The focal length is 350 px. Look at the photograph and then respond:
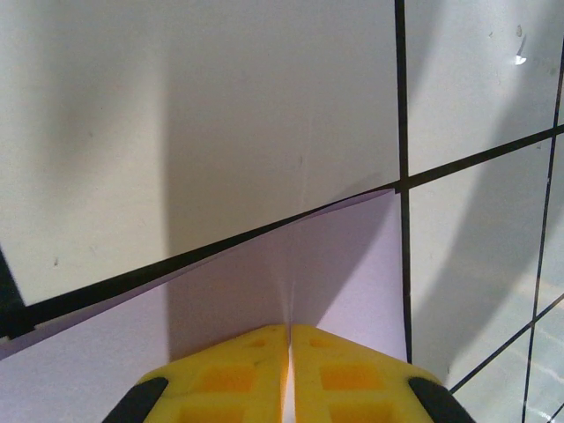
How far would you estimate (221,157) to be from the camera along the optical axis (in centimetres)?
7.4

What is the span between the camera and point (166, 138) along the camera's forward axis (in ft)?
0.219

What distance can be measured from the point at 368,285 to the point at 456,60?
0.247 ft

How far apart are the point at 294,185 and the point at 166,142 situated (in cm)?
3.2

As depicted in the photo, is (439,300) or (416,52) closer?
(416,52)

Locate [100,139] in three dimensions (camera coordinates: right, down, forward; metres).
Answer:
(-0.032, -0.013, 0.061)

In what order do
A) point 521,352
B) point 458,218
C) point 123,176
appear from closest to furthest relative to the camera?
point 123,176
point 458,218
point 521,352

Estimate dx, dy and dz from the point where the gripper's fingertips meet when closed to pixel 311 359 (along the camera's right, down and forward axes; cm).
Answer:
(0.5, -0.4, -2.2)

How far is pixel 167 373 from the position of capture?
66 mm

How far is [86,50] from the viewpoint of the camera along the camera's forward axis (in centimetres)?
5.7

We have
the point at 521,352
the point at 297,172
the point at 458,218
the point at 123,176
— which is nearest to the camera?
the point at 123,176

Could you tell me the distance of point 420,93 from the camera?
102 millimetres

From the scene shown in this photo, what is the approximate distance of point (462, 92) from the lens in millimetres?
112

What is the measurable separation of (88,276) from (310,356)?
0.152ft

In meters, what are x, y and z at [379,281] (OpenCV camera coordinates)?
(0.031, 0.021, 0.109)

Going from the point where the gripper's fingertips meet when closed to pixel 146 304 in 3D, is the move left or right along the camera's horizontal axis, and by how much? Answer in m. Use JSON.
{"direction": "left", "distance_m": 0.029}

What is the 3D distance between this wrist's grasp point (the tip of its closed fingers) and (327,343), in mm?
18

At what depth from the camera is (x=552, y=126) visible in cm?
15.1

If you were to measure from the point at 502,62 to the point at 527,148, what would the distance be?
0.042m

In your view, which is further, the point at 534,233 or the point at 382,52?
the point at 534,233

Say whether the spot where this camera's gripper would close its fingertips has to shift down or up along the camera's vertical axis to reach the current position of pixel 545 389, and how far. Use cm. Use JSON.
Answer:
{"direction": "down", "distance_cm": 7.6}

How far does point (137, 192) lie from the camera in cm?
6.6

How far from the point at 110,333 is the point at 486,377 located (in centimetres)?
17.4

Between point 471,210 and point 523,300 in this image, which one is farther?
point 523,300

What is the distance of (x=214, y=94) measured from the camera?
0.230 feet

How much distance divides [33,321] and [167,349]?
27 millimetres

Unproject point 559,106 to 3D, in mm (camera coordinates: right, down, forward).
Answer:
(121, -47, 150)
